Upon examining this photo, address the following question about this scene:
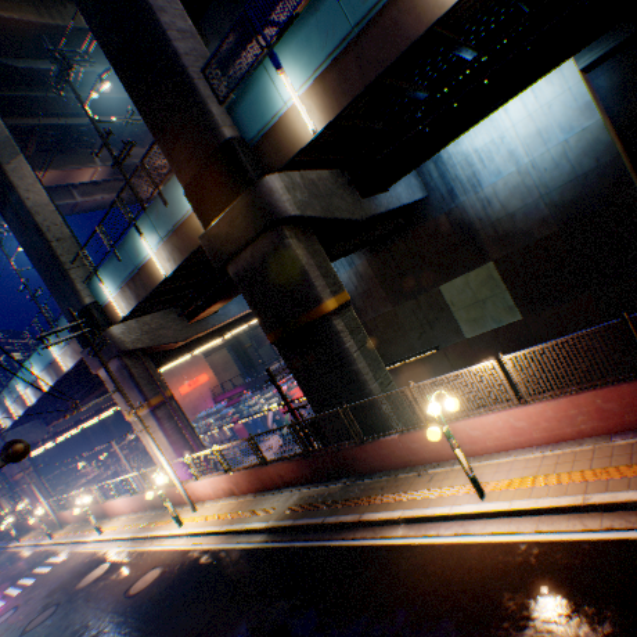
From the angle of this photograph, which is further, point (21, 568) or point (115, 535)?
point (21, 568)

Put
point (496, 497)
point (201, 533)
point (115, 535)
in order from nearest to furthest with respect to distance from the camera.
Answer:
point (496, 497), point (201, 533), point (115, 535)

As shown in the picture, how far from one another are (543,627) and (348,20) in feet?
42.2

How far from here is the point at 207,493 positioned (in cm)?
1965

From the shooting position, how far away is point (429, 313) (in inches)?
888

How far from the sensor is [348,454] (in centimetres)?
1325

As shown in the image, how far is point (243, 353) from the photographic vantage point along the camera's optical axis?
6835 cm

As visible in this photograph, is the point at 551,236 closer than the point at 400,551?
No

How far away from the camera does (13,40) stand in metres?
24.0

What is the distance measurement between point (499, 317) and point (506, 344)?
4.49 feet

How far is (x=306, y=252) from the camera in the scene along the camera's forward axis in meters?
14.2

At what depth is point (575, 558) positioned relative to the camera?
21.3ft

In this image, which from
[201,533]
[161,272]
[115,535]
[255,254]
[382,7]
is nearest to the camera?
[382,7]

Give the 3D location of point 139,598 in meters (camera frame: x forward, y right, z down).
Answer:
(14.49, -5.68, 8.98)

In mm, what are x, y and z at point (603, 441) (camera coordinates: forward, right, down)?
(8335, 5665, 2443)

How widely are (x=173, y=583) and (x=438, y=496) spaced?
940cm

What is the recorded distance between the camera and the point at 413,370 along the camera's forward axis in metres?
24.5

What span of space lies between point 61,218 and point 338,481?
2028 centimetres

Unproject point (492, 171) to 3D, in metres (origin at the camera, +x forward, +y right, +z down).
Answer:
(18.32, 7.38, -6.22)

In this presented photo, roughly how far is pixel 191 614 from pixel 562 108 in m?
20.4

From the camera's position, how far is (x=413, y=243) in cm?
2170

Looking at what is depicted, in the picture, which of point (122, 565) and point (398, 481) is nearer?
point (398, 481)

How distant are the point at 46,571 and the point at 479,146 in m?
30.9
